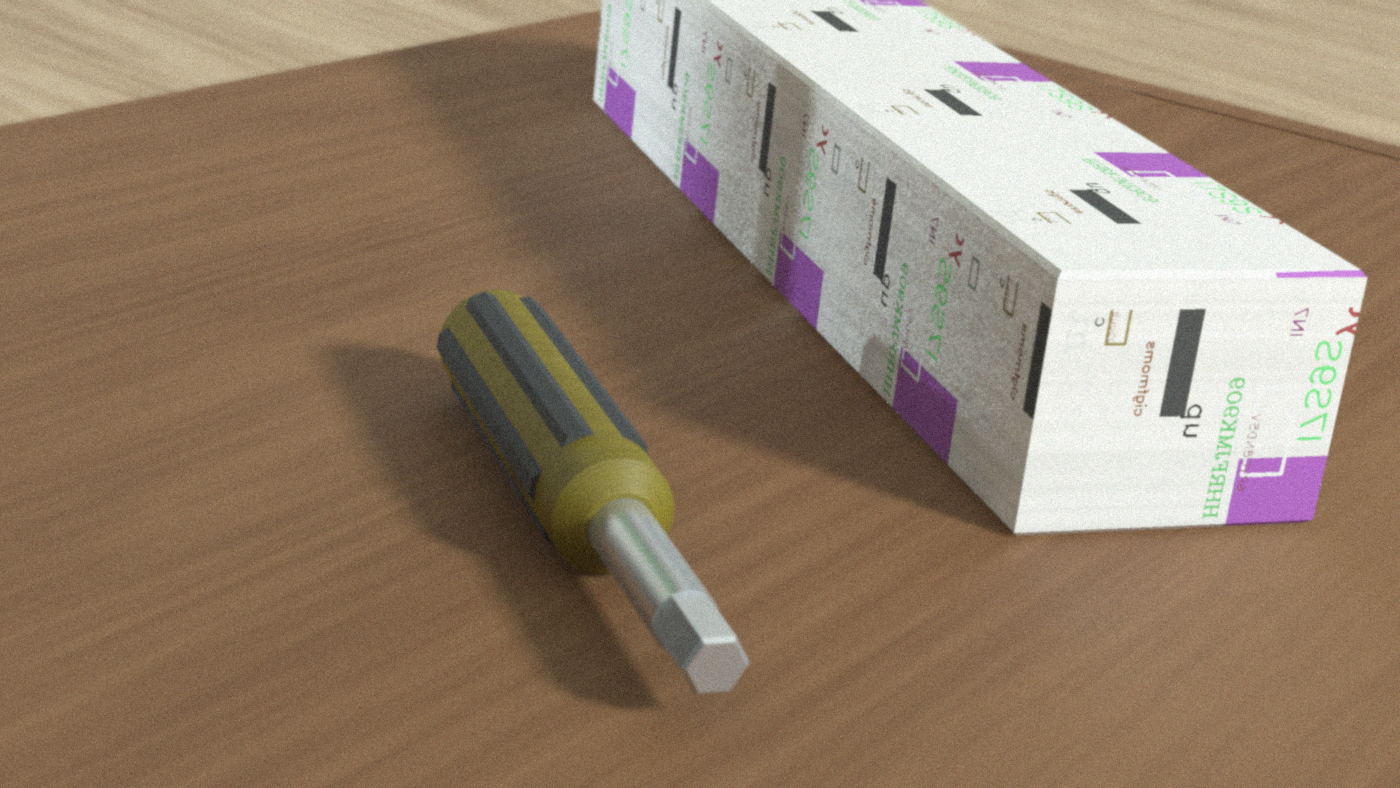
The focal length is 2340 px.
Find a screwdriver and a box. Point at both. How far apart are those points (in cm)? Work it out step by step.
Screwdriver: at (583, 474), depth ~ 26.6 cm
Box: at (1000, 258), depth ~ 29.7 cm
Offset across the image ~ 5.8 cm
Depth offset = 29.7 - 26.6 = 3.1 cm
Distance = sqrt(offset across the image**2 + depth offset**2) = sqrt(5.8**2 + 3.1**2) = 6.6 cm
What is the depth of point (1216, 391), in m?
0.296
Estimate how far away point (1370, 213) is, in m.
0.456
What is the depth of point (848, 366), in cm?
34.7
